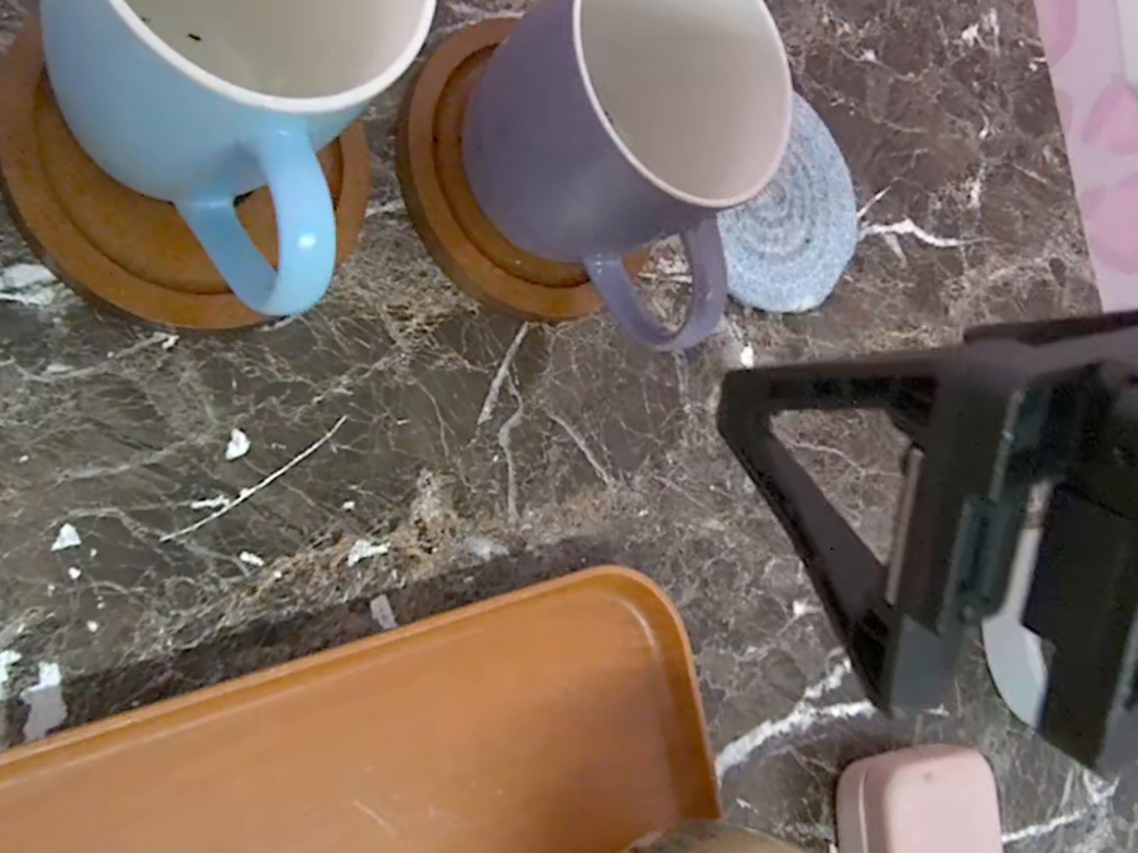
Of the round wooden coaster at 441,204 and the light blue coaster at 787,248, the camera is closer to the round wooden coaster.
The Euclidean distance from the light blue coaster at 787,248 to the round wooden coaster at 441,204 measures 7 inches.
